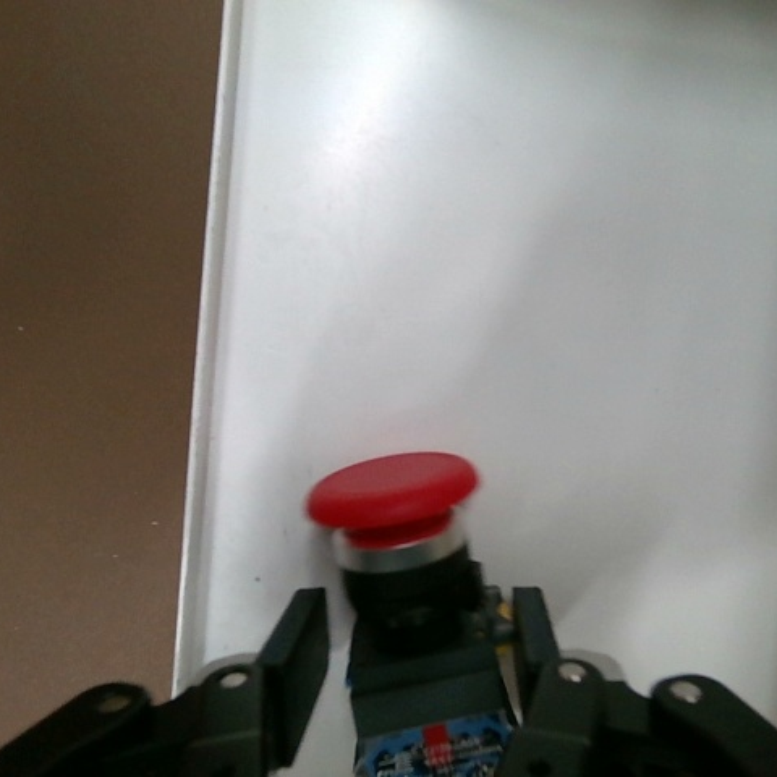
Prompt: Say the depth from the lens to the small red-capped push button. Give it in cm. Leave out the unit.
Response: 14.0

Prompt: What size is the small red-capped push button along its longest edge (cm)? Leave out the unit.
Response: 3.9

